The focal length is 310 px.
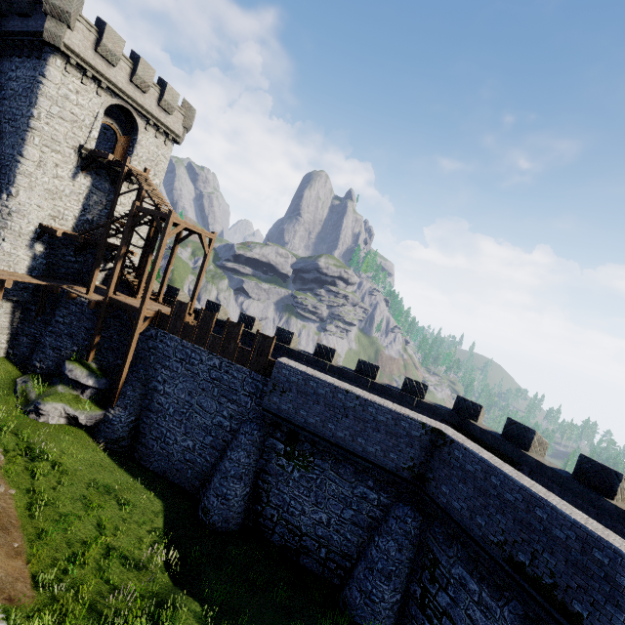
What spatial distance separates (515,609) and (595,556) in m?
3.46

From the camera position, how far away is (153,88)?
2430 centimetres

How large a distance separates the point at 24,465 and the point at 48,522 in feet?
11.8

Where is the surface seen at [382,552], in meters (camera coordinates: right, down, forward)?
(2.92, 10.02, 13.05)

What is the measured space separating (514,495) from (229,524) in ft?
41.6

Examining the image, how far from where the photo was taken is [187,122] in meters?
27.7

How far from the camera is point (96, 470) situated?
1589 centimetres

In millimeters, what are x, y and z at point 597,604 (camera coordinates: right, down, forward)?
(7223, 7397, 7930)

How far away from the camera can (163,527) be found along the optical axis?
1445 centimetres

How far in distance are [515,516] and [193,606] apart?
36.2ft

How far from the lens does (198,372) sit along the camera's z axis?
59.4 feet

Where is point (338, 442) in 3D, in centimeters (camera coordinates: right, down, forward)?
(121, 609, 1459)

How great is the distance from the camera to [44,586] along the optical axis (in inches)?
380

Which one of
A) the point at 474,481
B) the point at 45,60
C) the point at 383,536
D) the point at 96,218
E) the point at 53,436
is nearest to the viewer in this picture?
the point at 474,481

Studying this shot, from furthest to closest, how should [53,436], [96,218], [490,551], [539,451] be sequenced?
[96,218] > [53,436] > [539,451] > [490,551]

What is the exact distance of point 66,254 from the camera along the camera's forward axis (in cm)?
2272

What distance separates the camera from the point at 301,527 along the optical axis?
1548cm

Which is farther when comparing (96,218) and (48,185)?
(96,218)

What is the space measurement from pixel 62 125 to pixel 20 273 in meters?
10.0

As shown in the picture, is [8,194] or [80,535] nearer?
[80,535]

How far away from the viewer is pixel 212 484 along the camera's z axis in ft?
52.2

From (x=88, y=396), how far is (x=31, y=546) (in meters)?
9.57
